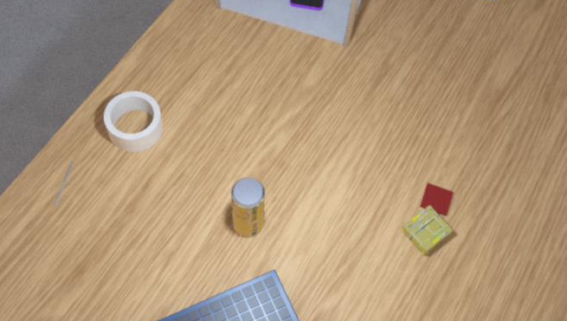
Does the box at x=427, y=230 lie farther from the camera than the spot at x=285, y=8?

No

What depth does the camera see the can at x=248, y=206 at? No need to be exact.

~4ft

What's the straight distance from the can at x=248, y=206 over to the box at x=427, y=230? No need to be exact.

~1ft

Give the depth of the tile at x=436, y=198 relative to the camera. No need to be exact.

~4ft

For this image, determine the depth of the spot at x=223, y=249. No need to be exact.

~4ft

